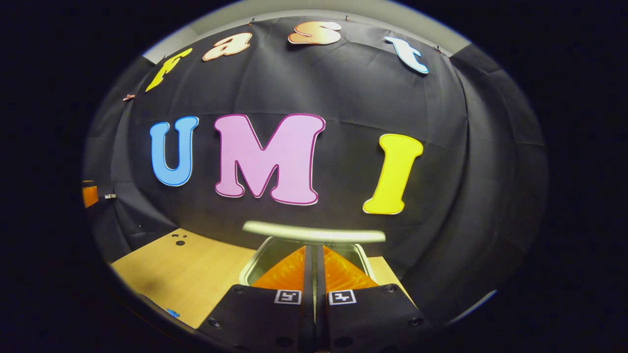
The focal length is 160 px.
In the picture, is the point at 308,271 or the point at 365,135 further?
the point at 365,135

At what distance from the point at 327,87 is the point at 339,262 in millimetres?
470

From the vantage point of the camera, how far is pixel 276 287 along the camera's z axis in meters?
0.07

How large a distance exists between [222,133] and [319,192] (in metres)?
0.36

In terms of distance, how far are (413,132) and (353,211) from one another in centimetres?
35.3

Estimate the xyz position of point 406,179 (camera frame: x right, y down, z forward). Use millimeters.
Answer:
(300, -9, 450)

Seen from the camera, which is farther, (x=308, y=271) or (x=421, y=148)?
(x=421, y=148)

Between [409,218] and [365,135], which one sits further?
[409,218]

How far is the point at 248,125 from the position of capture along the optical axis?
40.1cm

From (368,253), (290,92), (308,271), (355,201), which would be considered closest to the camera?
(308,271)

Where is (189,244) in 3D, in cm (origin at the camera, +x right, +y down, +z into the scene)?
(-59.8, 34.1, 51.2)

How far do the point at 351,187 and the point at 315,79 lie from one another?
0.39 m

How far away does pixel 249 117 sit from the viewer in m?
0.40

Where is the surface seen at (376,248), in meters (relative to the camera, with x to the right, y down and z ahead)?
(0.275, 0.334, 0.600)

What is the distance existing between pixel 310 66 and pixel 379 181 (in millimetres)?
466

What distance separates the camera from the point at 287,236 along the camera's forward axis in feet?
0.59

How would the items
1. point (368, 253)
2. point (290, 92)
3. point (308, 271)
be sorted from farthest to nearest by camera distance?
1. point (368, 253)
2. point (290, 92)
3. point (308, 271)

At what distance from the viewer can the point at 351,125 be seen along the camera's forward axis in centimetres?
40.6

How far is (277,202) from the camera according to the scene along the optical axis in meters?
0.48

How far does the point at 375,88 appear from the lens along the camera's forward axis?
37.6 cm

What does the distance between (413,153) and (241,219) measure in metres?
0.64

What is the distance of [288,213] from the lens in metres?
0.50

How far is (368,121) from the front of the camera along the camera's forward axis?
402 millimetres
